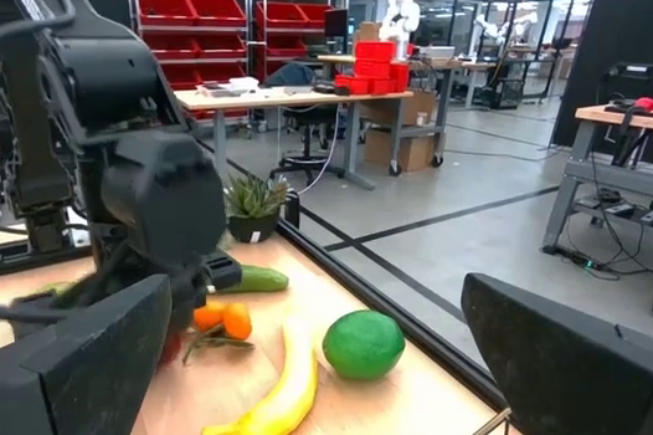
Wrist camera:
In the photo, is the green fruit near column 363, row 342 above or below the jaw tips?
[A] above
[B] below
[B]
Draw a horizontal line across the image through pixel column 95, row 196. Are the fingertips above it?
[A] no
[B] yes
[A]
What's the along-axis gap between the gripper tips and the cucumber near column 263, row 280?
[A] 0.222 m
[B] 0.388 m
[B]
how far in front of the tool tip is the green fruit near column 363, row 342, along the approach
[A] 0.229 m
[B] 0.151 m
[A]
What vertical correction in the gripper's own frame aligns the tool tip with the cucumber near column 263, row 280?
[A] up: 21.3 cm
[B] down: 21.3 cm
[B]
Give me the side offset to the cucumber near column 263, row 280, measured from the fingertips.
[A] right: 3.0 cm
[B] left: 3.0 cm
[B]
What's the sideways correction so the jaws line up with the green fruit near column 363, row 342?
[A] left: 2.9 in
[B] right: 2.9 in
[B]
